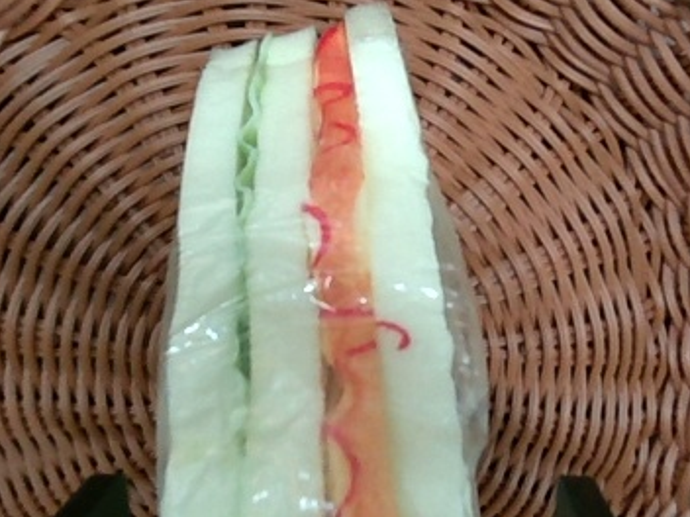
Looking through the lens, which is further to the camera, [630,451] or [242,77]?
[630,451]

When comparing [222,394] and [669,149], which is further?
[669,149]

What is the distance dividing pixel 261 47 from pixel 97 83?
0.207ft

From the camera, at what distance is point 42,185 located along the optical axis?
210mm

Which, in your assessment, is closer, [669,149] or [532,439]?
[669,149]

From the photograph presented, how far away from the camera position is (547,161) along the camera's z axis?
204 mm

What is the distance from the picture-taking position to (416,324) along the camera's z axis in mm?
128

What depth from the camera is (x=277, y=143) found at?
0.491ft

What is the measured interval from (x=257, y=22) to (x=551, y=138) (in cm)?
8.5

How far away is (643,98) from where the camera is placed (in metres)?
0.188

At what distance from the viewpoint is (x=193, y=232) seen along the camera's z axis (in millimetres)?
146

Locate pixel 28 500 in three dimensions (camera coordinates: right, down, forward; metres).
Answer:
(-0.088, 0.068, 0.220)

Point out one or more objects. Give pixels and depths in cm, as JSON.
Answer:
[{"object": "basket", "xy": [655, 161], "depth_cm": 19.7}, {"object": "sandwich", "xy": [322, 357], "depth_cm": 12.6}]

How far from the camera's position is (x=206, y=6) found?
7.92 inches

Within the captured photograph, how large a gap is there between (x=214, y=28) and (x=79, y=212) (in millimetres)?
62

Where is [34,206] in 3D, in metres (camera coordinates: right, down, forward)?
(-0.083, -0.014, 0.211)

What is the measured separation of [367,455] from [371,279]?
3.0cm

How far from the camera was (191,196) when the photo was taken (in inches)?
5.93
